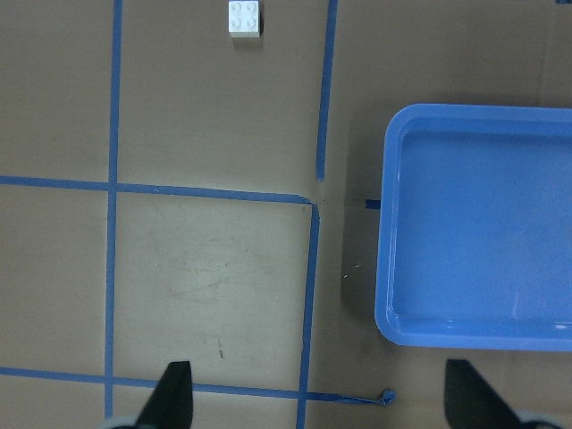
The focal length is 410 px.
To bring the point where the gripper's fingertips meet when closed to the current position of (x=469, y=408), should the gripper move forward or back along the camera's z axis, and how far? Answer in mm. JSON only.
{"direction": "back", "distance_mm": 35}

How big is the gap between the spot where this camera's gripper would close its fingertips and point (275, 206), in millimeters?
330

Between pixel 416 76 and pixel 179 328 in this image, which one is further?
pixel 179 328

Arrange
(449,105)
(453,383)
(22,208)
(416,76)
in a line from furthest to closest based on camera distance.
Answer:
(22,208), (416,76), (449,105), (453,383)

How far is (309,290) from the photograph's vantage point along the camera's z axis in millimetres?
491

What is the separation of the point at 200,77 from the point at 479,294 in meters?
0.407

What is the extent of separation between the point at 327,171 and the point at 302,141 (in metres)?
0.044

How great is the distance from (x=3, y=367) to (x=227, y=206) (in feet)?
1.151

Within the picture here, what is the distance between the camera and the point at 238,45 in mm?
464

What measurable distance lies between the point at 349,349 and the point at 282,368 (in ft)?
0.274

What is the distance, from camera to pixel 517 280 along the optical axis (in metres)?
0.479

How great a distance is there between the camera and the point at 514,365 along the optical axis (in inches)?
19.36

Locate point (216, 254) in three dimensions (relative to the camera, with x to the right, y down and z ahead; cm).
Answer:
(-8.5, 4.5, 49.1)

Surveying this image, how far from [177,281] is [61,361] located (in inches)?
7.15

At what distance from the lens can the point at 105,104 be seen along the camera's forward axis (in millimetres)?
476

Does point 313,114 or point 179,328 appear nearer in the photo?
point 313,114

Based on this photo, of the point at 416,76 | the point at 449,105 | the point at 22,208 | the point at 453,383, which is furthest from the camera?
the point at 22,208

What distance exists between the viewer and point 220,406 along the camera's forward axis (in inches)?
20.13

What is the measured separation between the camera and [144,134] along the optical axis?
478 millimetres

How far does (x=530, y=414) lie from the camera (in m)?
0.498

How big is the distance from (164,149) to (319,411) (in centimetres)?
36.5

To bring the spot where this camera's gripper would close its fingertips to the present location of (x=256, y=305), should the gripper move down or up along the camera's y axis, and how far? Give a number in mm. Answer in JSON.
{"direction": "down", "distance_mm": 49}

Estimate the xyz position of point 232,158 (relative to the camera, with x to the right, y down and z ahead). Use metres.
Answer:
(-0.064, -0.066, 0.478)

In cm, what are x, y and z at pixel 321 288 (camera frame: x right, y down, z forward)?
(3.9, 8.5, 49.1)

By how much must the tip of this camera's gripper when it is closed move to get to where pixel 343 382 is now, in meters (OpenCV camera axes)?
(0.055, 0.143, 0.342)

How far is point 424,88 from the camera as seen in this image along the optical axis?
18.16 inches
